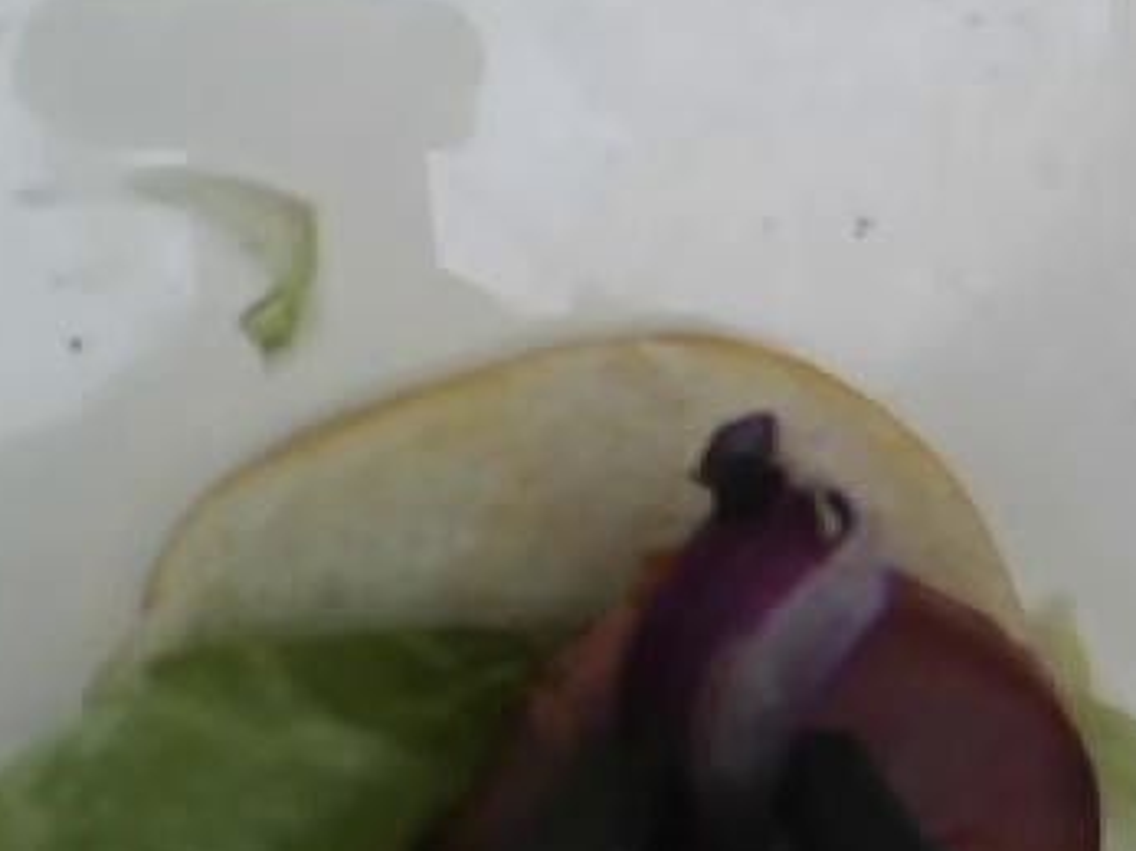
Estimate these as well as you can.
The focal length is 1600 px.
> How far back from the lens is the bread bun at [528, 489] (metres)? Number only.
0.141
